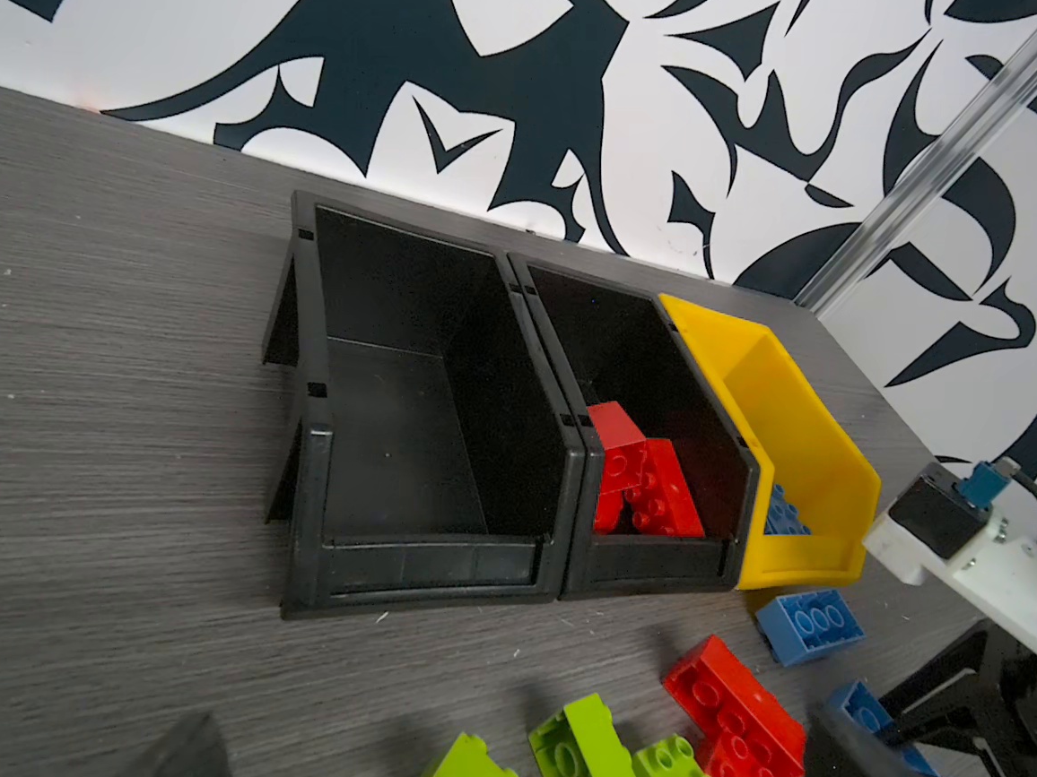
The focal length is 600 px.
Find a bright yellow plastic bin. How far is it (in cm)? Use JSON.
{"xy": [811, 460], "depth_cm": 42.1}
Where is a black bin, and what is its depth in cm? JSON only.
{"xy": [428, 482], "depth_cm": 32.3}
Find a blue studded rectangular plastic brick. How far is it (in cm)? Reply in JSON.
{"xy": [799, 530], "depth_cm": 41.3}
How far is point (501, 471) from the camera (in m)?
0.31
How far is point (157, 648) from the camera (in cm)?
21.8
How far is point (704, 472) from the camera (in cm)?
34.5
